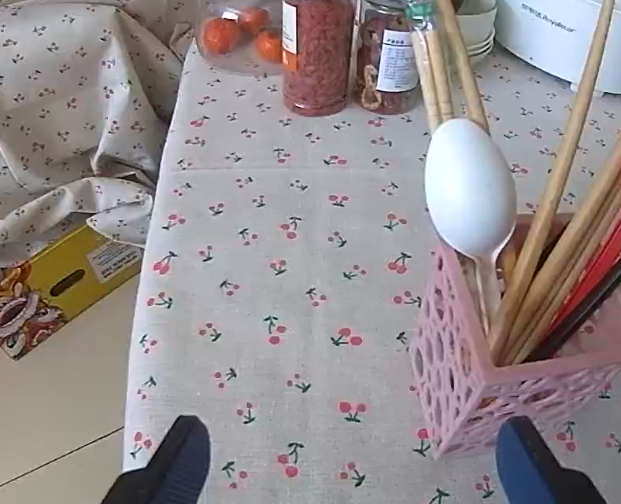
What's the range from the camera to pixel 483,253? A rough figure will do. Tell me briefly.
The camera is 7 inches from pixel 483,253.
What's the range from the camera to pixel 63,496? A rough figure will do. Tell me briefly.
The camera is 19 inches from pixel 63,496.
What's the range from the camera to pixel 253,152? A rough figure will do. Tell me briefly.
The camera is 15 inches from pixel 253,152.
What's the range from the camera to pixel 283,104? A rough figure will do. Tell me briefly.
The camera is 16 inches from pixel 283,104.
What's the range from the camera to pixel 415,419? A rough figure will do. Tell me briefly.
The camera is 9 inches from pixel 415,419.
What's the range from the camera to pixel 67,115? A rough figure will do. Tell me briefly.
The camera is 20 inches from pixel 67,115.
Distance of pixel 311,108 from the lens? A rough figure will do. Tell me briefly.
Maybe 16 inches.
